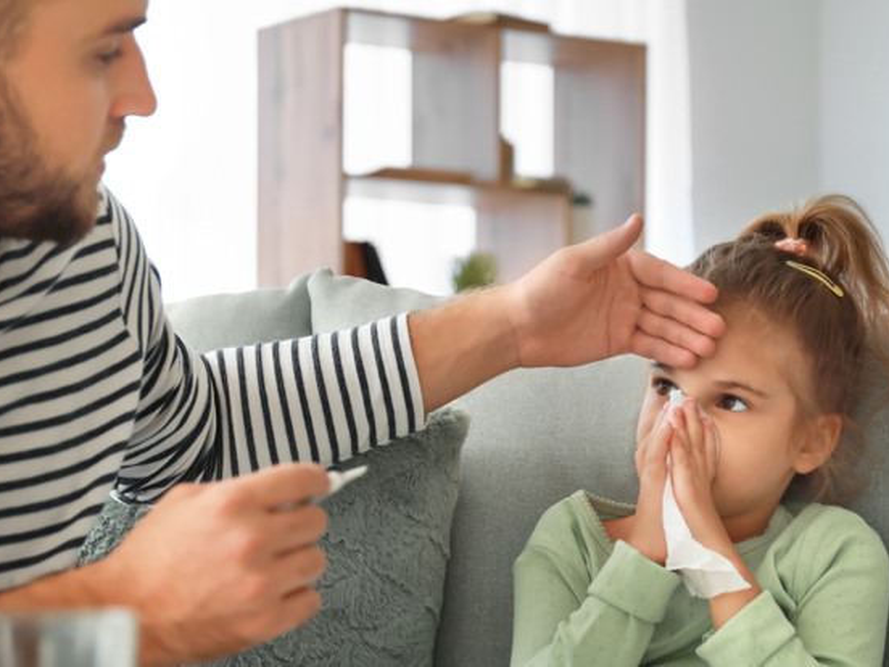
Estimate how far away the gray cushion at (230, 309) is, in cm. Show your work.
Edges: (173, 329), (310, 303)
True size ≈ 19.6 cm
Size in pixels = √((310 − 173)² + (329 − 303)²) = 139 px
Focal length ≈ 1300 px
Depth = focal length × true size / size in pixels = 1300 × 19.6 / 139 = 183.3 cm
